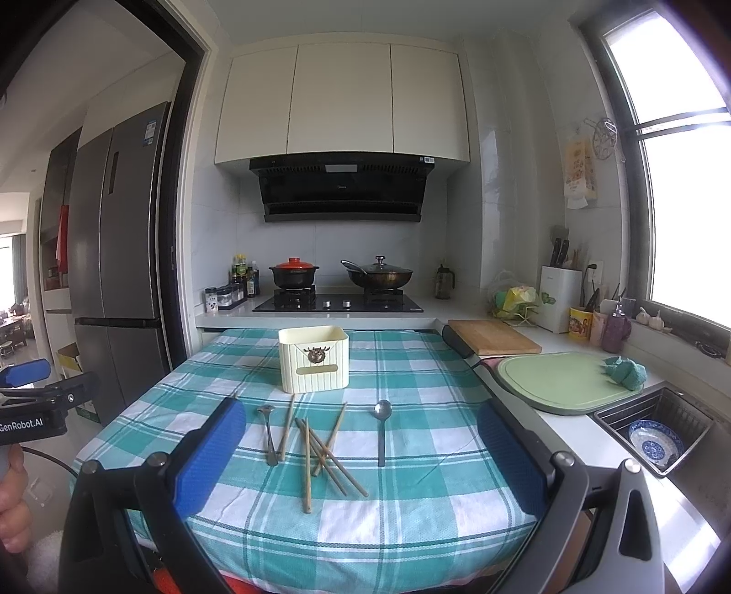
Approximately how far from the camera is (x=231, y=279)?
1.47m

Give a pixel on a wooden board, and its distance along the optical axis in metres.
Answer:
(491, 337), 0.795 metres

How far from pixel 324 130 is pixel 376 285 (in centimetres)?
79.2

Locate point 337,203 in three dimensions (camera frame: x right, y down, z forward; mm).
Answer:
(-126, -612, 1436)

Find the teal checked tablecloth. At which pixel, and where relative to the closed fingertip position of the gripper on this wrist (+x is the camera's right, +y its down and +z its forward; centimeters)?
(411, 503), offset (7.0, 22.4, 19.5)

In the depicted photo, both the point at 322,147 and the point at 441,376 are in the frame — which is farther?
the point at 322,147

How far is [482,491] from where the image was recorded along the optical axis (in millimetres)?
329

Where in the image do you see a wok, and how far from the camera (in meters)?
[378,274], 1.254 meters

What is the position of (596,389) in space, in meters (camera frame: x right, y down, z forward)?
(0.511, 0.160, 0.431)

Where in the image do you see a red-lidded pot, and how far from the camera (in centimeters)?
[293,273], 130.4 centimeters

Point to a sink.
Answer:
(654,434)

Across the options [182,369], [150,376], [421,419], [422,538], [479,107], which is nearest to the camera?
[422,538]

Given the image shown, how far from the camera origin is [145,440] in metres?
0.38

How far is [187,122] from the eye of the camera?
815 millimetres

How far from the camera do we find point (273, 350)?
904mm

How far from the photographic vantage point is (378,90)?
3.465 feet

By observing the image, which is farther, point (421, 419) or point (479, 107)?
point (479, 107)

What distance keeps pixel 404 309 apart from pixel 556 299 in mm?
659

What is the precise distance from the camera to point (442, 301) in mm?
1459

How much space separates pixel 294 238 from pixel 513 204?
1.21m

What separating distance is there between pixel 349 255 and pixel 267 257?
49.5cm

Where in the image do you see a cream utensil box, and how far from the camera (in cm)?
(314,360), 62.6 cm

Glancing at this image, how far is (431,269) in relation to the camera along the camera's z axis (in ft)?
5.41
